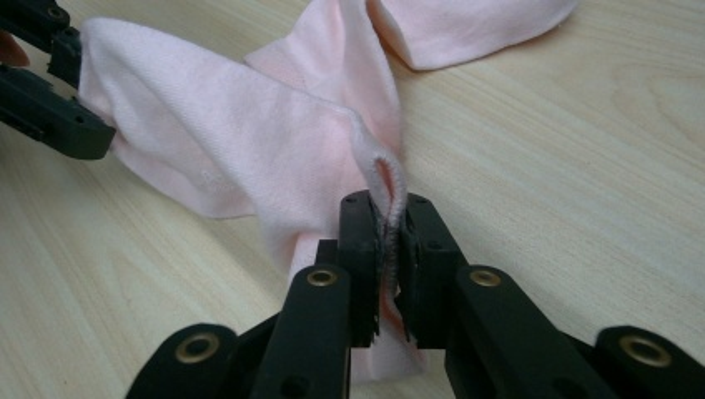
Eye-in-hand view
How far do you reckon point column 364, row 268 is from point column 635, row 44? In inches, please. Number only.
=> 6.3
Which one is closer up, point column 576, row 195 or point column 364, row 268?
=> point column 364, row 268
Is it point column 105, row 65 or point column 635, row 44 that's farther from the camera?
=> point column 635, row 44
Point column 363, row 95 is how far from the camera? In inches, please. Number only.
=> 5.7
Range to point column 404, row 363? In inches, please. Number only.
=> 3.7
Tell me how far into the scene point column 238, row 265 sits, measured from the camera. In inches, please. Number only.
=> 5.7
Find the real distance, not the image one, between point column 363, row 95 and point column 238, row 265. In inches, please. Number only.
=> 3.3
